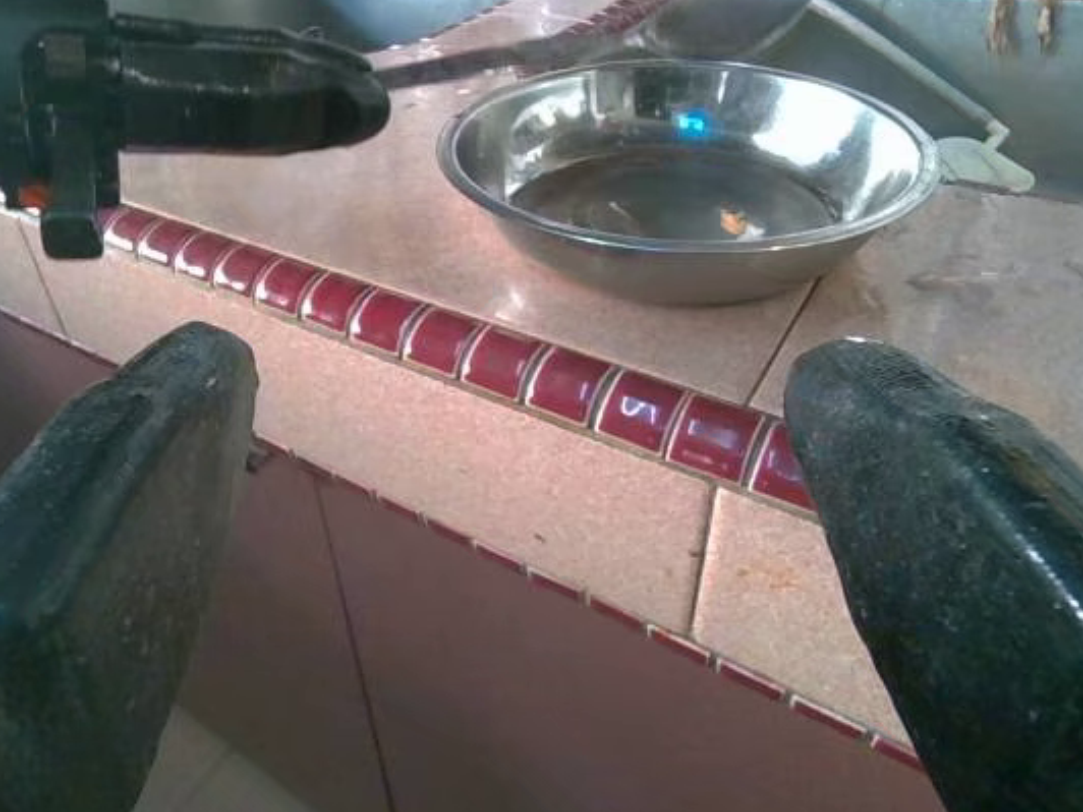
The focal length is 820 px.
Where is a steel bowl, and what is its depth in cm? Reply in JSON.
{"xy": [666, 180], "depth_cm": 29.0}
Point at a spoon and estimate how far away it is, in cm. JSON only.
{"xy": [729, 17], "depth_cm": 55.7}
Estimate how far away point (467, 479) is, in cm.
24.3
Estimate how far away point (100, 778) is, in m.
0.062
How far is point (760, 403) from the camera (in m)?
0.199
